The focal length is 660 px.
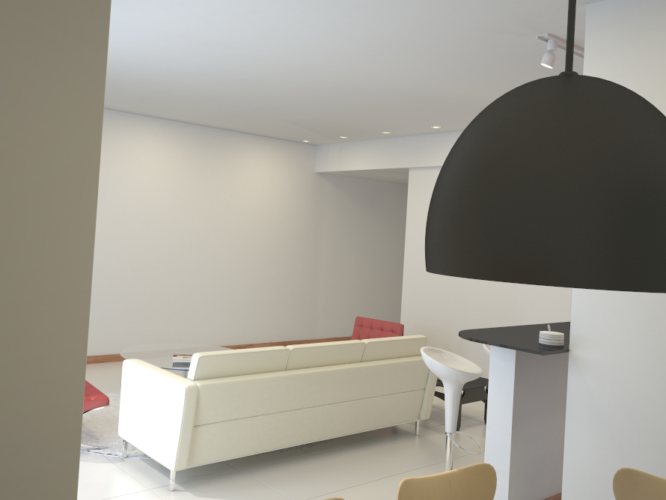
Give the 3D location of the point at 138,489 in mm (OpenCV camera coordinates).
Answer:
(-1305, 1597, 4508)

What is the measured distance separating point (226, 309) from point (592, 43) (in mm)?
6882

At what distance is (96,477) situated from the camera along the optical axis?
4.66 m

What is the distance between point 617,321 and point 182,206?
6.57 m

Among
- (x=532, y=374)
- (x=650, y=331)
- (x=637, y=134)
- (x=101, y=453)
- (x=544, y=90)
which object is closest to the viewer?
(x=637, y=134)

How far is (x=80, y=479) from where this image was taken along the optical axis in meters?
4.61

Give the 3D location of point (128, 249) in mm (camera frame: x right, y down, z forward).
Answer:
(-2639, -7, 8539)

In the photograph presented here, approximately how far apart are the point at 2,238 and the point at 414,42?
3381mm

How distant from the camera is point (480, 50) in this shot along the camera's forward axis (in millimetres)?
4813

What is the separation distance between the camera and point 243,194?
9.64m

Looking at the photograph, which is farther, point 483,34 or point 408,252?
point 408,252

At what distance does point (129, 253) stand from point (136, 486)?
4.48m

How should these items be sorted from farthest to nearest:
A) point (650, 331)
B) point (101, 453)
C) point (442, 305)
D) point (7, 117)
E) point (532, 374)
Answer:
point (442, 305) → point (101, 453) → point (532, 374) → point (650, 331) → point (7, 117)

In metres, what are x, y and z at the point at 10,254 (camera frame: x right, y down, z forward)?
(-1.05, 0.01, 2.16)

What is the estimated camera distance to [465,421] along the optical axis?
6717 mm

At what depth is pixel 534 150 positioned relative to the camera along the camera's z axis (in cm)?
125

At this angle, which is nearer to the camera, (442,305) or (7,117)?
(7,117)

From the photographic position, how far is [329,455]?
214 inches

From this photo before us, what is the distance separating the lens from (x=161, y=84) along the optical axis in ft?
21.7

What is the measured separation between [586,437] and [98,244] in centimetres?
638

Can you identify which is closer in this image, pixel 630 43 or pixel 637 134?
pixel 637 134

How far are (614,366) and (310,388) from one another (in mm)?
2287

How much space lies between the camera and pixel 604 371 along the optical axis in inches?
143
